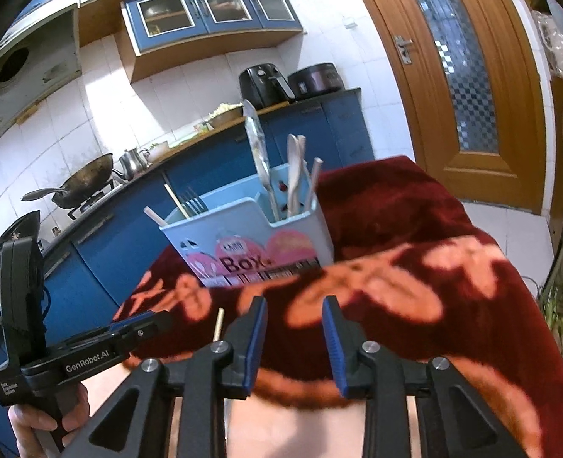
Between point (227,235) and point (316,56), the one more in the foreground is point (227,235).
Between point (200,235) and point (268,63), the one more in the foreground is point (200,235).
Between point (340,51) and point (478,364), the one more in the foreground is point (478,364).
